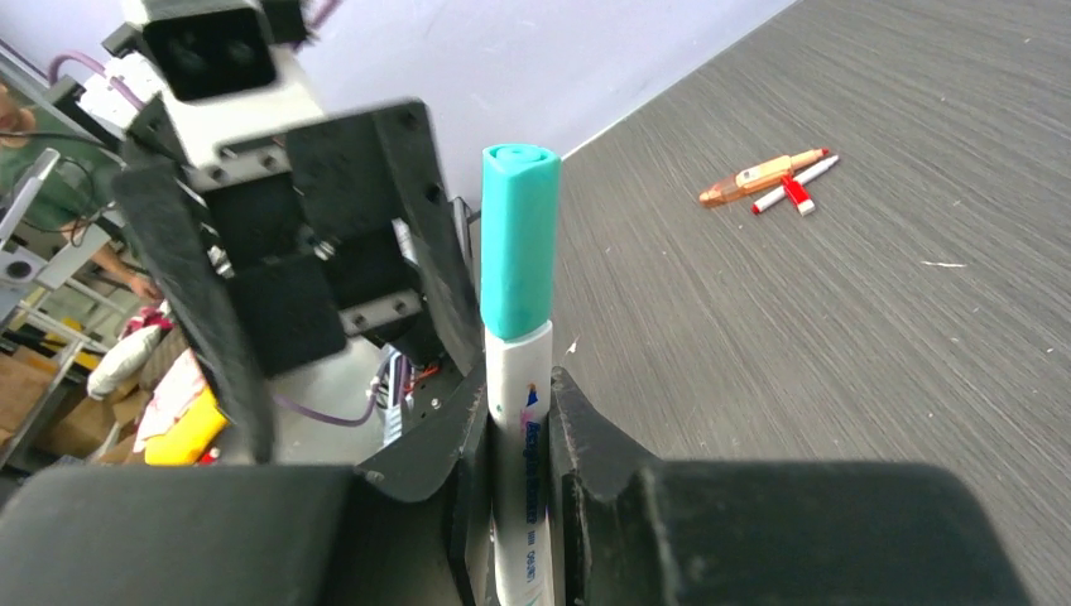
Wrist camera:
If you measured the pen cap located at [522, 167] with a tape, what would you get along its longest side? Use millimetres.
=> around 32 millimetres
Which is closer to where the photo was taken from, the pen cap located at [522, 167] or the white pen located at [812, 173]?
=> the pen cap
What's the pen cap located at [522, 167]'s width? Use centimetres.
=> around 1.2 centimetres
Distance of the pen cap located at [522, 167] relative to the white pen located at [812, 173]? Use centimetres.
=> around 47.2 centimetres
